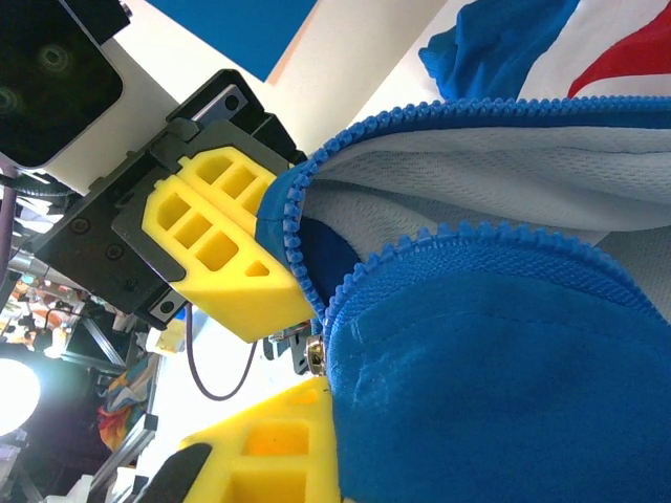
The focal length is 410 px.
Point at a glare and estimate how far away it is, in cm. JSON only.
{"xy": [19, 385], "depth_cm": 74.9}
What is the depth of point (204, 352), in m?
0.736
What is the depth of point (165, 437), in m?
0.723
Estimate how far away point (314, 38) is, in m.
0.619
